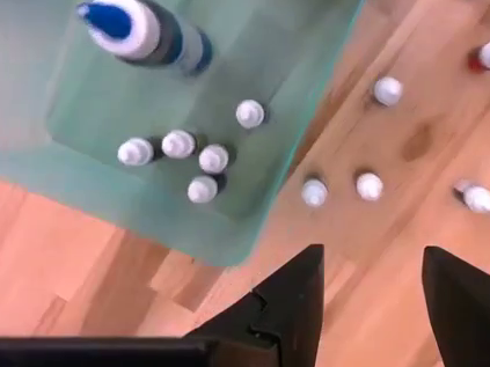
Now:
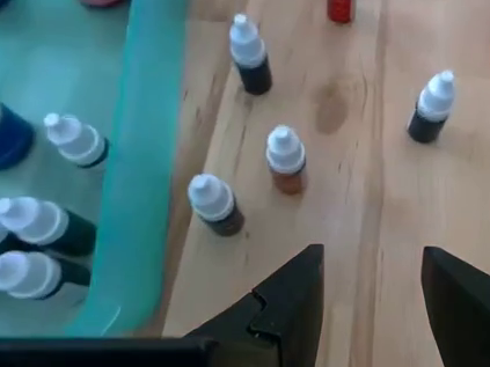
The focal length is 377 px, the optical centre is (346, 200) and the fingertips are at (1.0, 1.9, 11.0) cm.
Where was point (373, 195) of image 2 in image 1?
[405, 217]
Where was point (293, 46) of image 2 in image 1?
[423, 74]
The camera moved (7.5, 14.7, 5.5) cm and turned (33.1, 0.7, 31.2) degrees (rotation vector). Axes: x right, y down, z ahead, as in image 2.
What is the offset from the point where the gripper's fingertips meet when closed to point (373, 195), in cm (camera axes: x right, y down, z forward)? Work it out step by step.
In image 1: (405, 217)
Lens distortion: small
Without the rotation = (405, 217) rotated by (-33.1, -0.7, -31.2) degrees = (478, 413)
Parallax in y = 413 - 195 = 218 px
Pixels from centre = 413 - 200 = 213 px
Depth = (focal length * move down - pixels from centre * move ahead) / parallax = (377 * 14.7 - 213 * 5.5) / 218 = (5541.9 - 1171.5) / 218 = 4370.4 / 218 = 20.0 cm
Right of the camera = (x - centre x) * depth / focal length = (373 - 346) * 20.0 / 377 = 1.4 cm
Down from the camera = (y - centre y) * depth / focal length = (195 - 200) * 20.0 / 377 = -0.3 cm
Offset = (right, down, depth) - fingertips = (1.4, -0.3, 20.0) - (1.0, 1.9, 11.0) = (0.4, -2.2, 9.0) cm
If I closed now, would that point be between the fingertips? no
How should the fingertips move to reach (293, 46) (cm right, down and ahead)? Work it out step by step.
In image 1: (423, 74)
Lens distortion: small
Without the rotation = (423, 74) rotated by (-33.1, -0.7, -31.2) degrees = (400, 268)
Parallax in y = 268 - 46 = 222 px
Pixels from centre = 268 - 200 = 68 px
Depth = (focal length * move down - pixels from centre * move ahead) / parallax = (377 * 14.7 - 68 * 5.5) / 222 = (5541.9 - 374) / 222 = 5167.9 / 222 = 23.3 cm
Right of the camera = (x - centre x) * depth / focal length = (293 - 346) * 23.3 / 377 = -3.3 cm
Down from the camera = (y - centre y) * depth / focal length = (46 - 200) * 23.3 / 377 = -9.5 cm
Offset = (right, down, depth) - fingertips = (-3.3, -9.5, 23.3) - (1.0, 1.9, 11.0) = (-4.3, -11.4, 12.3) cm
If I closed now, would that point be between the fingertips? no
